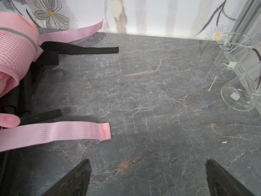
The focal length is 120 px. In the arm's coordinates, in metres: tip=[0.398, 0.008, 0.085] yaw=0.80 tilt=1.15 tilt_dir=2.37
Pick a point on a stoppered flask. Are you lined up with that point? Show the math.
Stoppered flask: at (243, 92)
Going straight down, the gripper lands at: (146, 180)
Error right in the picture ≈ 0.204 m
Error up in the picture ≈ 0.150 m
Picture right, in the arm's axes = (cos(yaw), sin(yaw)) = (cos(0.80), sin(0.80)) = (0.697, 0.717)
Picture up, in the arm's axes = (-sin(yaw), cos(yaw)) = (-0.717, 0.697)
Move = error right × picture right + error up × picture up = 0.204 × (0.697, 0.717) + 0.150 × (-0.717, 0.697) = (0.035, 0.251) m
Goal = tip + move = (0.398, 0.008) + (0.035, 0.251) = (0.433, 0.259) m
Distance to move = √(0.035² + 0.251²) = 0.253 m
Lined up (within 0.02 m)? 0.253 ≥ 0.02, so no
